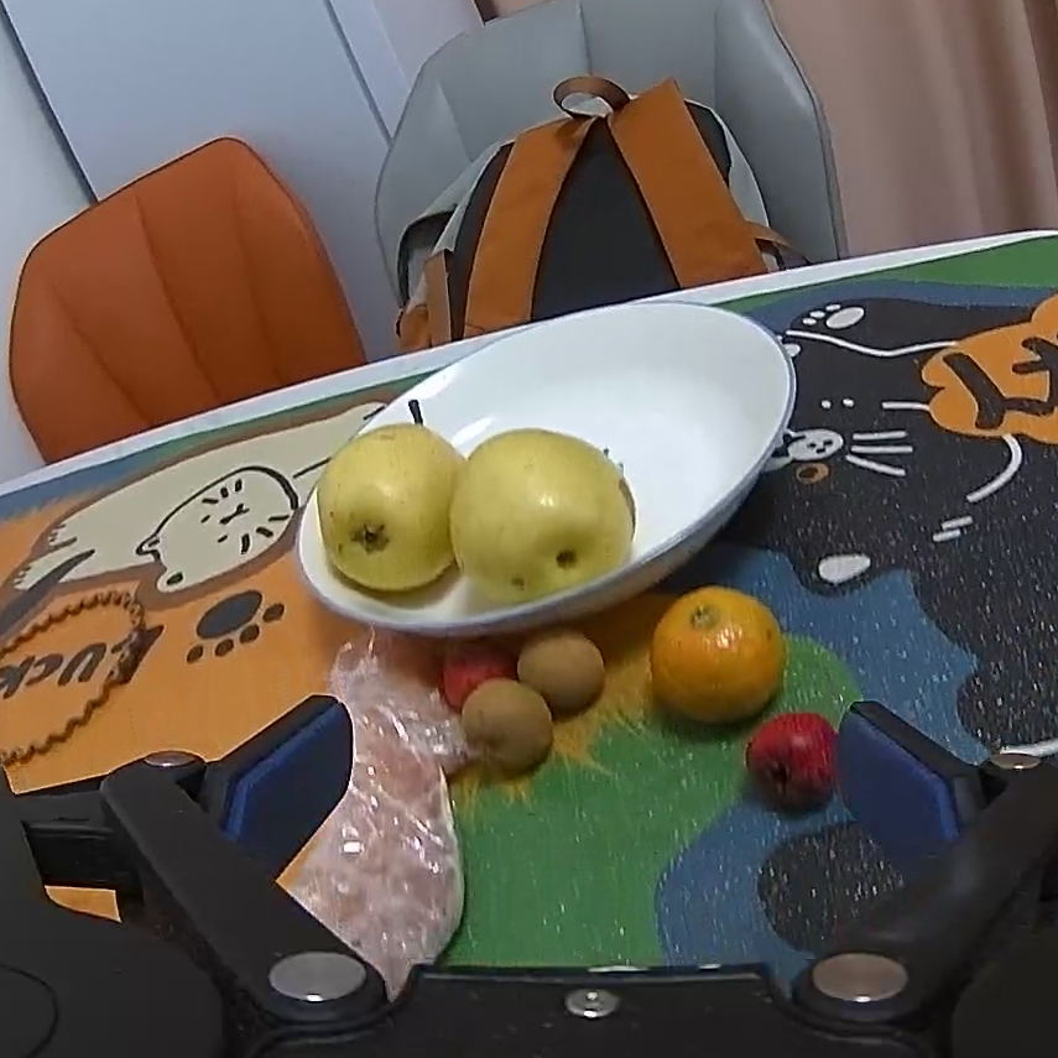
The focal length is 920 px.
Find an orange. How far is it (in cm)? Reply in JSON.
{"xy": [719, 646], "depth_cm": 24.6}
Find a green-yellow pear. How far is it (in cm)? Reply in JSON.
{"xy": [540, 524], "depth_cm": 27.6}
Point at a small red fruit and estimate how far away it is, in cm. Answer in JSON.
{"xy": [795, 764], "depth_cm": 21.9}
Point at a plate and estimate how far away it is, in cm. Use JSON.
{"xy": [684, 390], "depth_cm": 38.7}
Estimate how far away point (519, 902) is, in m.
0.234
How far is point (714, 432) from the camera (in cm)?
36.2
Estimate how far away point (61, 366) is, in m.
1.062
